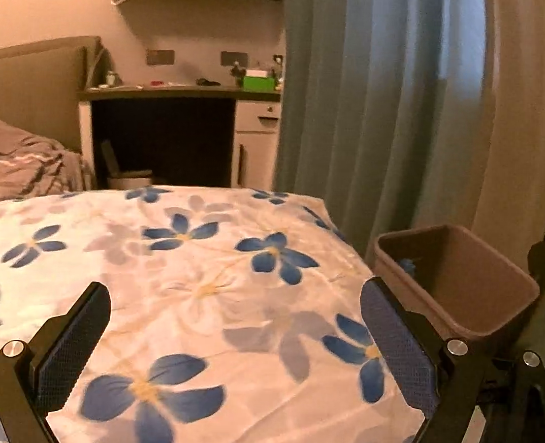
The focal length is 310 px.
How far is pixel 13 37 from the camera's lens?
1106mm

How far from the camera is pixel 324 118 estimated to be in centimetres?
103.4

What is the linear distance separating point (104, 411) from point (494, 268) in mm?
569

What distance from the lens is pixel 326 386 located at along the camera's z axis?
223 millimetres

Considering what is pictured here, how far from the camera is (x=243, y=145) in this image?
141.1 cm

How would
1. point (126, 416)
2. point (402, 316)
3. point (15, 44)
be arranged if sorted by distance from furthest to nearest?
point (15, 44)
point (126, 416)
point (402, 316)

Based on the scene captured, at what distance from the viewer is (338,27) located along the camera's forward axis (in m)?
0.867

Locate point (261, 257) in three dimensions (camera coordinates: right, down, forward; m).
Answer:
(-0.012, 0.042, 0.362)

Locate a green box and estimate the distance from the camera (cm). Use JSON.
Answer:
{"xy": [258, 83], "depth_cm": 158.7}

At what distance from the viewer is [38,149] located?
107.6cm

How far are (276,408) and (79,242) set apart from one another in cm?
30.4

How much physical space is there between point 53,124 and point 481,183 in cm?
175.5

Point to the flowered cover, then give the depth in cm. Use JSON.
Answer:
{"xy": [189, 282], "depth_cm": 29.8}

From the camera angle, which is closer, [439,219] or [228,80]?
[439,219]

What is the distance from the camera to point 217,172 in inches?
63.81

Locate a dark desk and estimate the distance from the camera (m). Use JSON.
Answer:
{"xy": [179, 130], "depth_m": 1.537}

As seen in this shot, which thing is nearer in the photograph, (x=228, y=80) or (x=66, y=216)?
(x=66, y=216)

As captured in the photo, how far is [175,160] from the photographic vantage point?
1614 millimetres

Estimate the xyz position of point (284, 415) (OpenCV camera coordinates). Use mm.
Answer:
(13, 143, 197)

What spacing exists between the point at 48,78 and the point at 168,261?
1.546 meters
